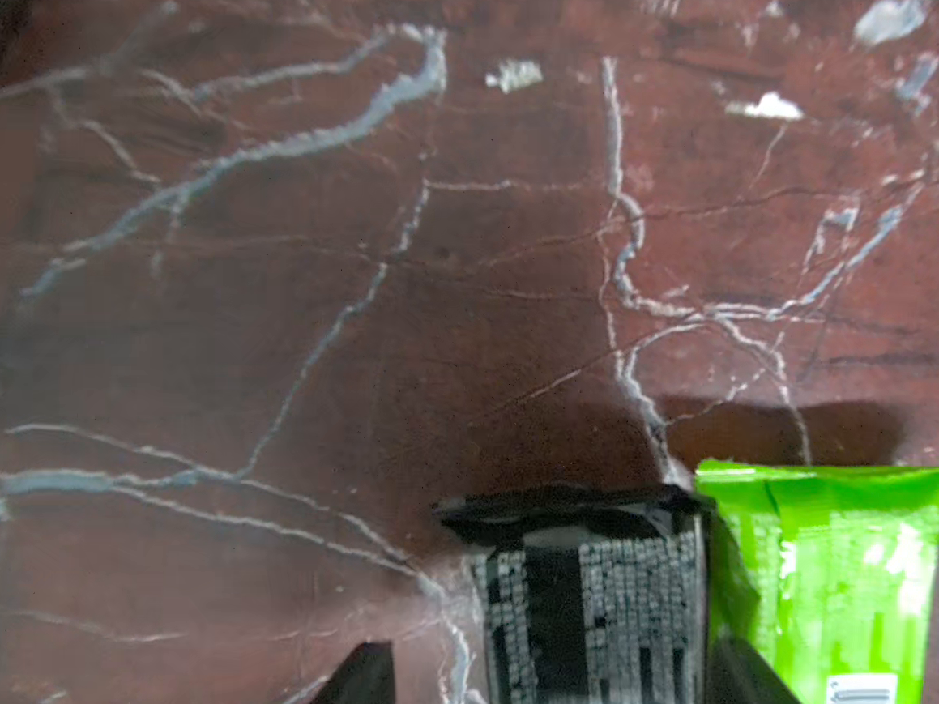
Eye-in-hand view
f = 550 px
To face the black cookie packet at pixel <591, 582> head-on, the hand should translate 0.8 centimeters right and 0.5 centimeters up.
Ignoring sideways offset, the black cookie packet at pixel <591, 582> is ahead of the fingertips along the tool axis by 1.2 centimeters.
